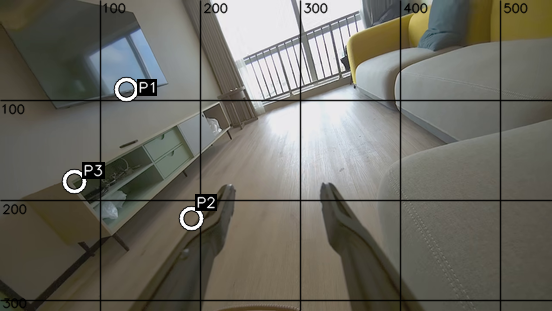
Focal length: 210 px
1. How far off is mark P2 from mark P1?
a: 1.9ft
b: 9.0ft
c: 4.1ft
c
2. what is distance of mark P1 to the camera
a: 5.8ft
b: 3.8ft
a
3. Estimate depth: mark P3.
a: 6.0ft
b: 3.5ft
b
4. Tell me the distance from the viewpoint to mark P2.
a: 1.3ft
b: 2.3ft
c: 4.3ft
c
